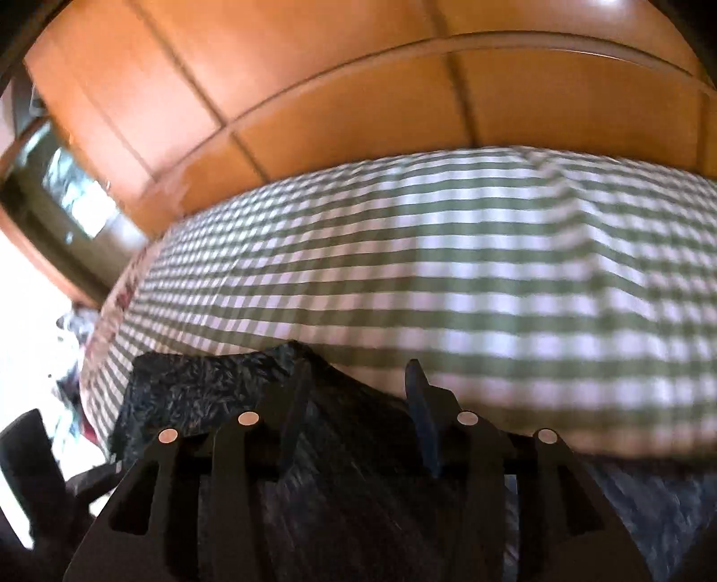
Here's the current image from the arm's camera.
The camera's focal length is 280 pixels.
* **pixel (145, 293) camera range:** 49.0 centimetres
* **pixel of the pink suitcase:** not visible
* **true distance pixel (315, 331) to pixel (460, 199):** 18.0 centimetres
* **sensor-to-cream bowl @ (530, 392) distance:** cream bowl not visible
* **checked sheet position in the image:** (448, 269)
